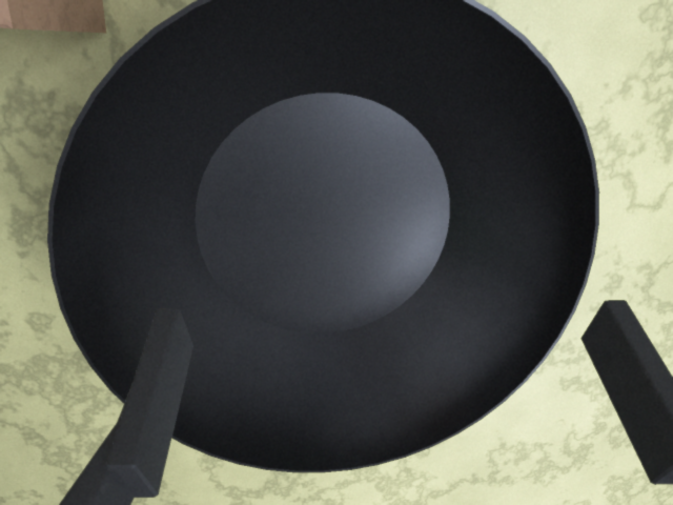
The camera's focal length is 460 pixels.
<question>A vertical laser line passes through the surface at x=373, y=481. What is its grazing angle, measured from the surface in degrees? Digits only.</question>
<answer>90</answer>
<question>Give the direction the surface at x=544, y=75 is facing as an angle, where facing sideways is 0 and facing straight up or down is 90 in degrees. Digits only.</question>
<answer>14</answer>
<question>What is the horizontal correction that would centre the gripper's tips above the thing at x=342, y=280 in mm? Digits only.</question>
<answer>10</answer>
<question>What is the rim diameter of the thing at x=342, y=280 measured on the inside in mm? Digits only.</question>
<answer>182</answer>
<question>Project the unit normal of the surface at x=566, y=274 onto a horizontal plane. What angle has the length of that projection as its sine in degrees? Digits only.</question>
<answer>69</answer>
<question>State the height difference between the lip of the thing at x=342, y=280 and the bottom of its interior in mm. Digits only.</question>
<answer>50</answer>
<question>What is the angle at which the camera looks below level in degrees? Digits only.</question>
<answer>64</answer>
